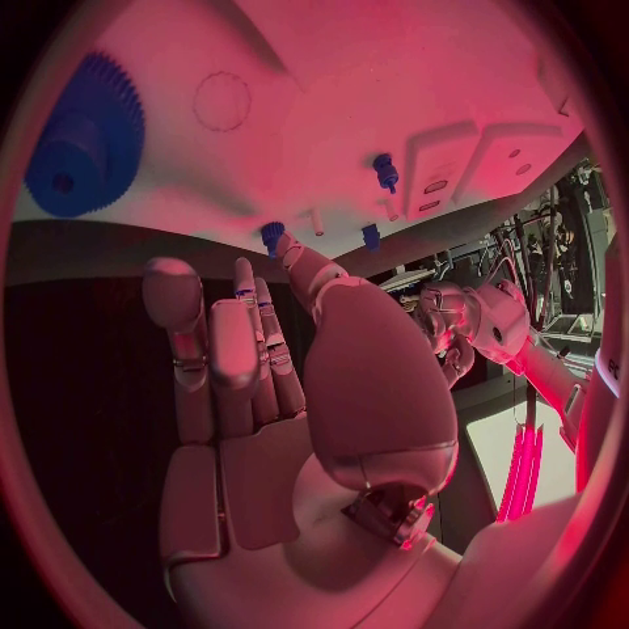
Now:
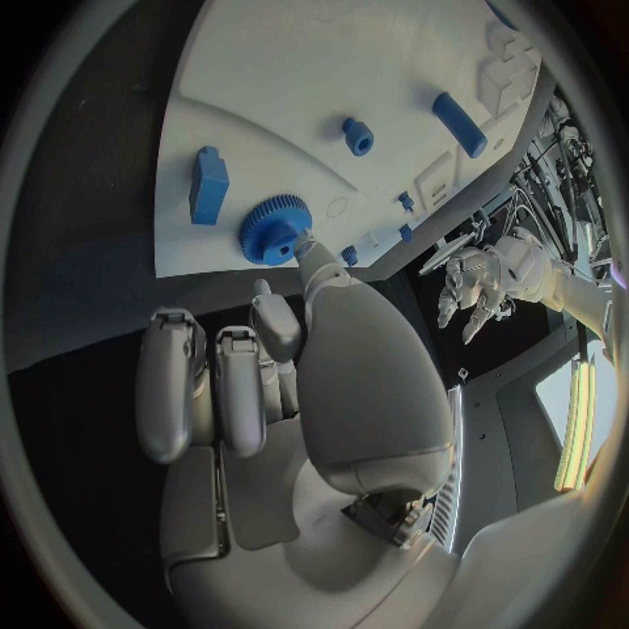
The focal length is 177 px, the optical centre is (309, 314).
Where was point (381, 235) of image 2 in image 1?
[332, 223]
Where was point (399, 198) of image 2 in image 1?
[375, 161]
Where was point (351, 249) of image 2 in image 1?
[279, 228]
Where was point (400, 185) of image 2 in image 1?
[383, 131]
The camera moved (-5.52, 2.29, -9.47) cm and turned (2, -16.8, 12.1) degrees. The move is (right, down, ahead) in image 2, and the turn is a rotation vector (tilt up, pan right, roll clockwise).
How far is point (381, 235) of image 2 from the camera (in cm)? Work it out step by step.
Match in image 1: (332, 223)
Lens distortion: too large to triangulate
Depth by eye ≈ 26.0 cm
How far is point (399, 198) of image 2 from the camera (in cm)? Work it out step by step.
Match in image 1: (375, 161)
Lens distortion: too large to triangulate
Depth by eye ≈ 18.2 cm
